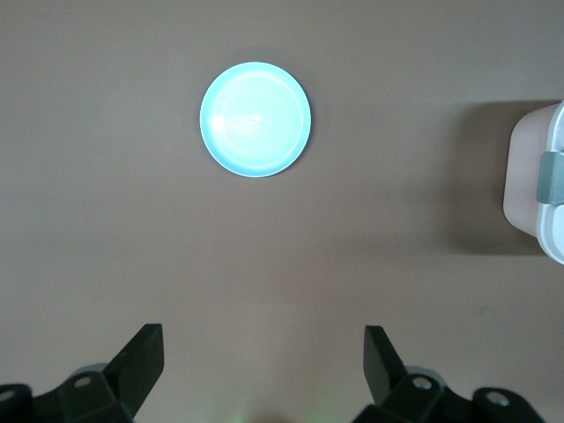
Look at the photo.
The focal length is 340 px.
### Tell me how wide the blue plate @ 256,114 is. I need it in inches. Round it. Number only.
7

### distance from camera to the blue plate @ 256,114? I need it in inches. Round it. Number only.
23

